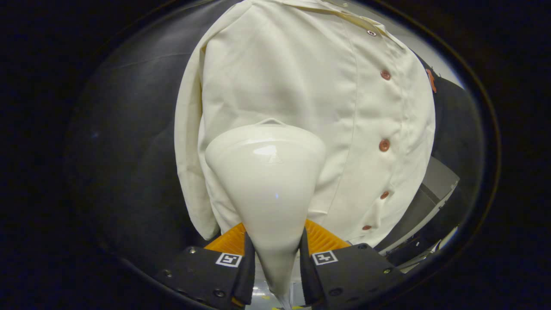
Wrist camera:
In this photo, of the spot at (212, 117) and the spot at (360, 199), the more distant one is the spot at (360, 199).
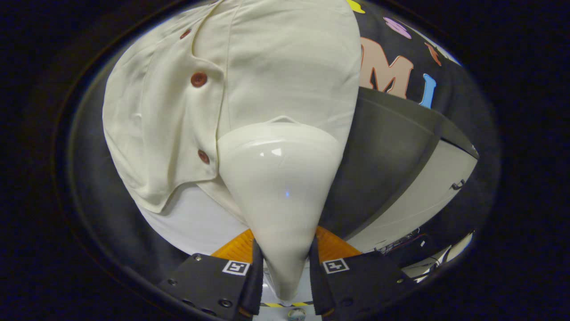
In this photo, of the spot at (380, 73) and the spot at (279, 232), the more distant one is the spot at (380, 73).
